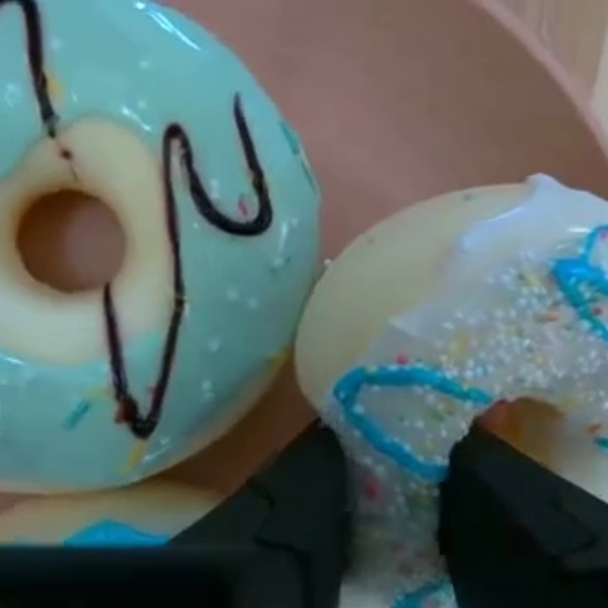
The range from the camera to the mint-iced donut at 35,238 is four inches.
The side of the gripper that the mint-iced donut at 35,238 is on is the left.
